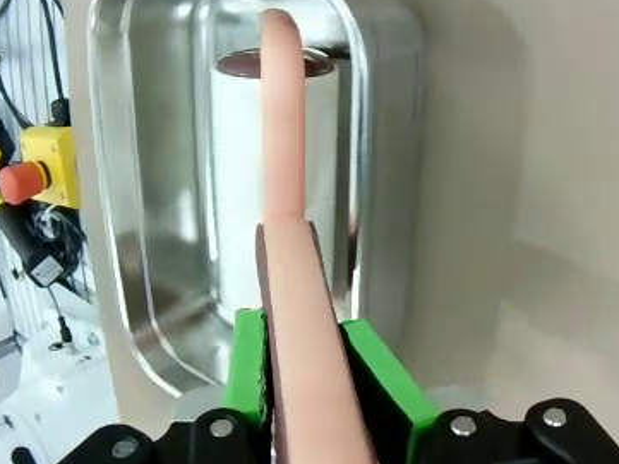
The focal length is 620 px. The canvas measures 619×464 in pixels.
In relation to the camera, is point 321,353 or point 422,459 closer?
point 422,459

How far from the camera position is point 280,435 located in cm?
11.1

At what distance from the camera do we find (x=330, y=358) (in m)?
0.124

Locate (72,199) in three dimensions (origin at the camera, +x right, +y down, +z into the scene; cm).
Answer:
(-23.5, -3.0, 58.8)

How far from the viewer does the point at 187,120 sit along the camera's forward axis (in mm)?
273

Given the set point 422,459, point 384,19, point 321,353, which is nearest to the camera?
point 422,459

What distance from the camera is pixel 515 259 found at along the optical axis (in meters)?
0.210

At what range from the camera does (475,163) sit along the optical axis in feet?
0.680

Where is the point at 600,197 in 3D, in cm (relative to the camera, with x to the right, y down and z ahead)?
(9.3, -1.0, 18.4)

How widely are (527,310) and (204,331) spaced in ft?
0.513

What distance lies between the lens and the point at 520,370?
0.224 meters

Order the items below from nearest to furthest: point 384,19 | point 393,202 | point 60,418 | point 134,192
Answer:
point 384,19 < point 393,202 < point 134,192 < point 60,418

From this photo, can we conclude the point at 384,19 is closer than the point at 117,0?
Yes

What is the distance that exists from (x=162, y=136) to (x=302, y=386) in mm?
177

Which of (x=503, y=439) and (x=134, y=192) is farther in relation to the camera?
(x=134, y=192)

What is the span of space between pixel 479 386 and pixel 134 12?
0.662 feet

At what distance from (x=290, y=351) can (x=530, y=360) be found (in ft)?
0.426

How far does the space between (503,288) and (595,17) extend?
10.0 centimetres

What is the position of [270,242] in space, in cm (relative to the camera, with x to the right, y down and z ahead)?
(-1.0, 0.3, 16.3)

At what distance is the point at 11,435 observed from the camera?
23.50 inches

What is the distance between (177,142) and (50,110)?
452 millimetres

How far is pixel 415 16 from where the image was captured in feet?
0.657

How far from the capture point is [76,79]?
343 mm
